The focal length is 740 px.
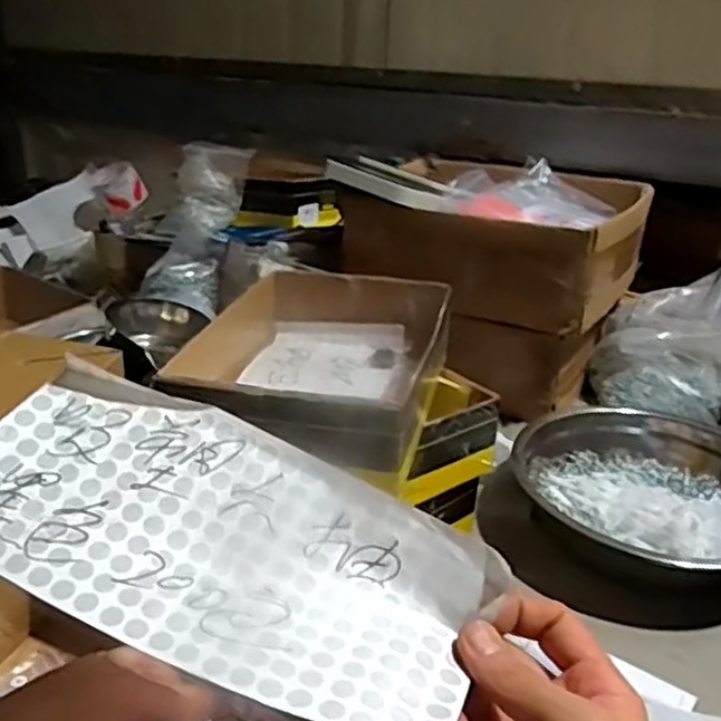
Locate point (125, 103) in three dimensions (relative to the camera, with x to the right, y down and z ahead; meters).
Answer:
(-0.435, -0.473, 1.361)

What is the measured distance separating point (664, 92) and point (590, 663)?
2.594ft

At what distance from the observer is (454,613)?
0.324 meters

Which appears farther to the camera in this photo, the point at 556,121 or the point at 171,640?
the point at 556,121

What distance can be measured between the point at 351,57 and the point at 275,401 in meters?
0.793

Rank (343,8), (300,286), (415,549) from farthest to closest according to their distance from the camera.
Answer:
(343,8), (300,286), (415,549)

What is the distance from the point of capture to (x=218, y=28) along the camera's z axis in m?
1.217

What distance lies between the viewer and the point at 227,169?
106.7 cm

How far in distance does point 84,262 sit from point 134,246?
0.210 m

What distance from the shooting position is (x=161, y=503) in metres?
0.335

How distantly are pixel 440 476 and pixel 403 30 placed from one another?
689 millimetres

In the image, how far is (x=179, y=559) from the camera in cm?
32.0

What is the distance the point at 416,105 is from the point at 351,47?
0.442 feet

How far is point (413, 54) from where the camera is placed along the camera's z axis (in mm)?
1042

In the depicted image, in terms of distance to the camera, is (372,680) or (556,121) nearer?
(372,680)

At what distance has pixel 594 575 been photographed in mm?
692

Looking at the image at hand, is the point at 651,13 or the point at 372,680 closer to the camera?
the point at 372,680

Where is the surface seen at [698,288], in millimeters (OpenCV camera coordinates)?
(398, -83, 912)

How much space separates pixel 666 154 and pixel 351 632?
32.45 inches

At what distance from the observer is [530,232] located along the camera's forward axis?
2.610ft

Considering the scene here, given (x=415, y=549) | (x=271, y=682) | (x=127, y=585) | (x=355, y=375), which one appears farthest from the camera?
(x=355, y=375)

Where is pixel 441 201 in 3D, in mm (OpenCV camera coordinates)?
(91, -181, 867)

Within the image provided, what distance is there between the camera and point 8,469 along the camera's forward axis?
0.326m
